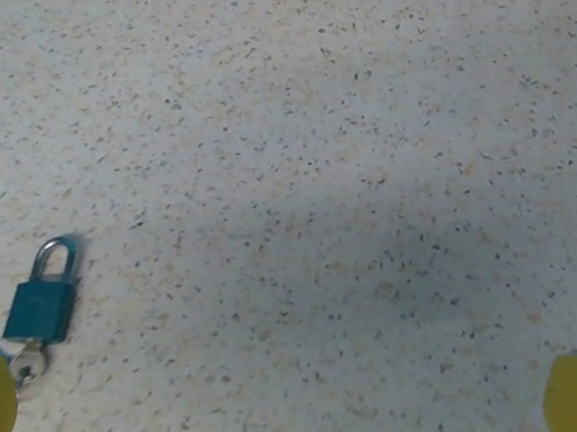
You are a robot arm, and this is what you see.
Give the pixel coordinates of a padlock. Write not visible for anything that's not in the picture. column 43, row 306
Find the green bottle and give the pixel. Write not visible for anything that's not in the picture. not visible
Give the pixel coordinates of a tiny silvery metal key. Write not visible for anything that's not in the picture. column 23, row 368
